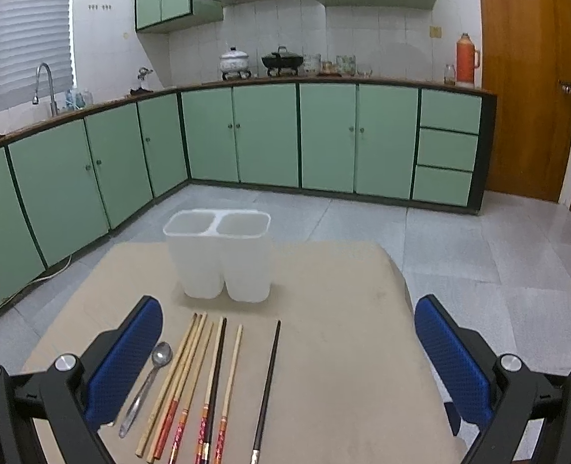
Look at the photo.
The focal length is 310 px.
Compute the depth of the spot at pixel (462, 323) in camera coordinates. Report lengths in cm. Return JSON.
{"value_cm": 98.2}
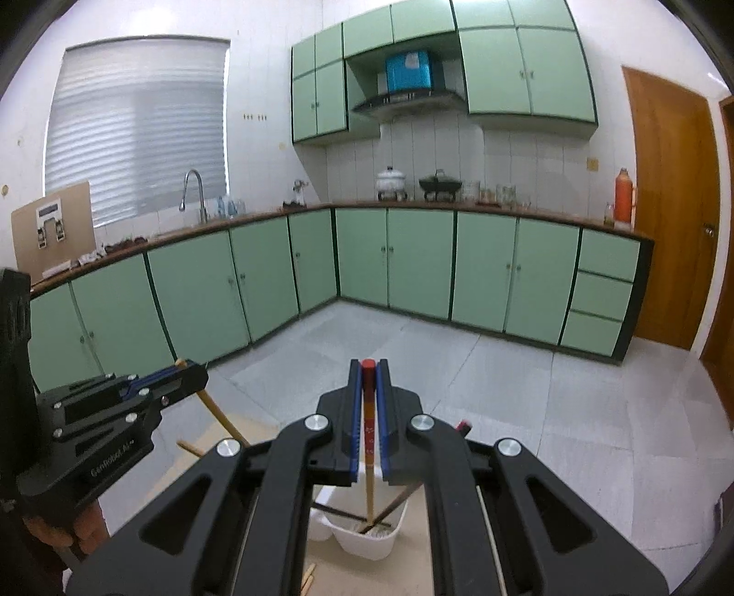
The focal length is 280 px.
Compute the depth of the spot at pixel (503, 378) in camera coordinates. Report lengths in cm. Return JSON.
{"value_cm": 126.3}
